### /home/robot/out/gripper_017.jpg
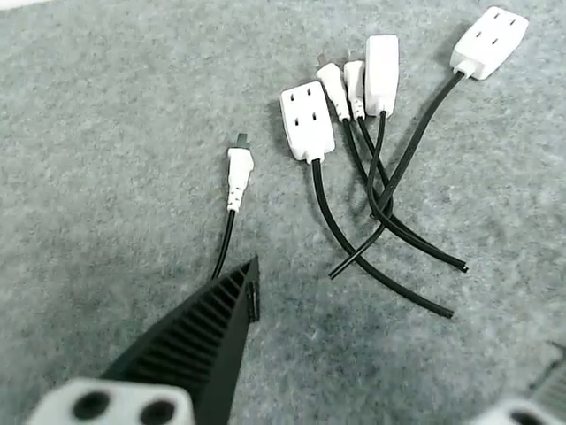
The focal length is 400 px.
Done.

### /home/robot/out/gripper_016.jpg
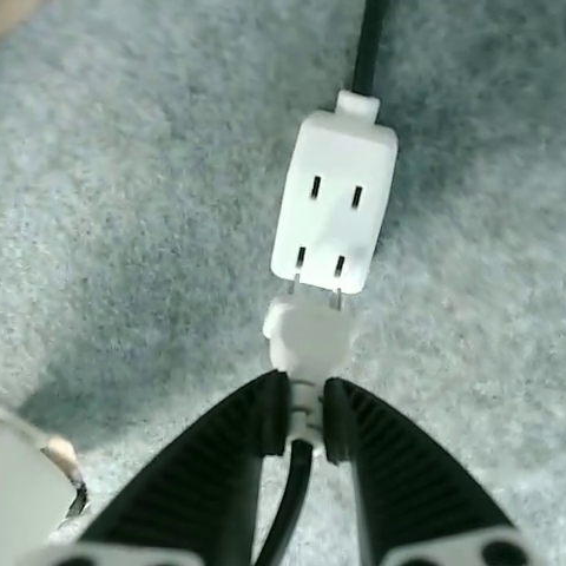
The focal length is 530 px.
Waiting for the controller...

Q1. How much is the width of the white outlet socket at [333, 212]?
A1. 29 mm

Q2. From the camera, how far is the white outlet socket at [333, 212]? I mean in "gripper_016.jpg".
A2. 149 mm

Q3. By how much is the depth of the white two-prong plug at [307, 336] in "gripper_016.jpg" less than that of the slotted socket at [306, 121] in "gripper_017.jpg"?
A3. 124 mm

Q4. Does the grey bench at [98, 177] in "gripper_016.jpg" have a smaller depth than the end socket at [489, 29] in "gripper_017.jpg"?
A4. Yes

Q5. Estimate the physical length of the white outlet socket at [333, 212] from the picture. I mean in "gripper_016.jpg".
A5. 55 mm

